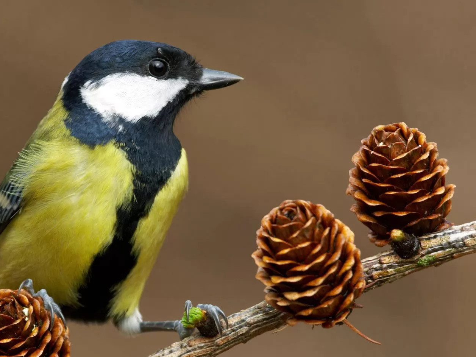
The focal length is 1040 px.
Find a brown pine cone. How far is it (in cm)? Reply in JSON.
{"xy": [308, 264], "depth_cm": 20.4}
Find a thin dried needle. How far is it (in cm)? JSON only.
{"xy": [359, 332], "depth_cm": 21.1}
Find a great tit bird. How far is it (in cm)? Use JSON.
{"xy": [89, 195], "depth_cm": 27.3}
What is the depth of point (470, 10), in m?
0.374
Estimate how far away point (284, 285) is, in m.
0.207
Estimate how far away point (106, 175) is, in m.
0.274
